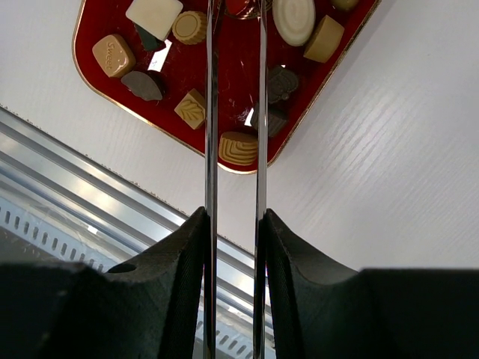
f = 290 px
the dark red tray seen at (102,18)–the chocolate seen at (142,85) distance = 5.4 centimetres
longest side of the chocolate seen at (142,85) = 3.1 centimetres
